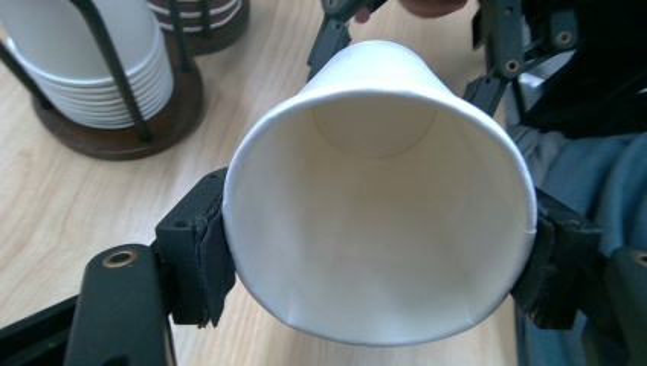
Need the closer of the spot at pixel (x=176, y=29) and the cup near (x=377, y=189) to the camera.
cup near (x=377, y=189)
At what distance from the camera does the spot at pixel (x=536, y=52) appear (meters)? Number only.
0.147
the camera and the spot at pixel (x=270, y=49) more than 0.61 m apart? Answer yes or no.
No.
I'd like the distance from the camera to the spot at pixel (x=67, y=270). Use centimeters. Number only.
18.9
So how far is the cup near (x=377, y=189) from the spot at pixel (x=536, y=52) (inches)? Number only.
3.8
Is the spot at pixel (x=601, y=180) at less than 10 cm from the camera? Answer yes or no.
No.
